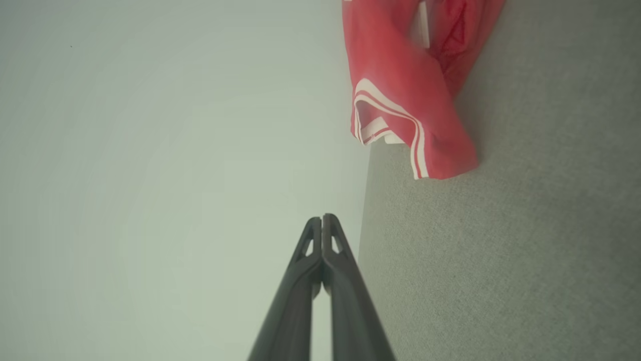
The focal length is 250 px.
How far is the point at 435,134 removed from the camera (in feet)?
0.599

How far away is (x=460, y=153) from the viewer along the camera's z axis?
0.180 metres

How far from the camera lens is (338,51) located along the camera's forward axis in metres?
0.532

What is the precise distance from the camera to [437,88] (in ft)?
0.572

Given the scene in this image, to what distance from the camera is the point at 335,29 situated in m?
0.517

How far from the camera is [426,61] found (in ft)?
0.560

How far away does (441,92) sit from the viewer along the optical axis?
0.574 ft

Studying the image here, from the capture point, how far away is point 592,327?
4.08 inches
